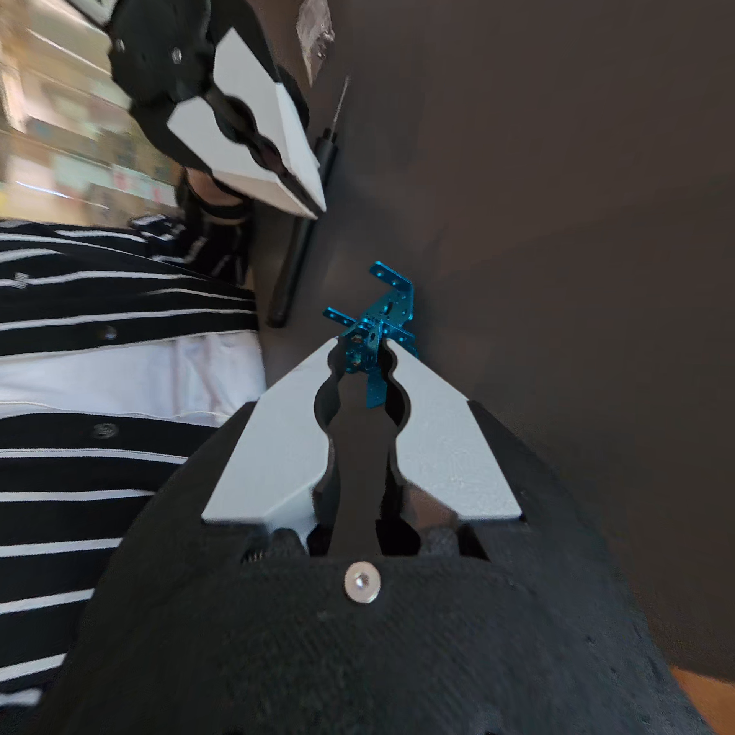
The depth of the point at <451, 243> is 15.2 cm.
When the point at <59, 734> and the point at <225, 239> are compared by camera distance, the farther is the point at <225, 239>.
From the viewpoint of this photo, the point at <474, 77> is 14.5 cm away.
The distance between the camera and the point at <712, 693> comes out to 8.3 cm.
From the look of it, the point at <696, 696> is 8.6 cm from the camera.
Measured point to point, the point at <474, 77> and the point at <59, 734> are 22.8 cm apart.
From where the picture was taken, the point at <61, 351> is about 22.2 cm away.
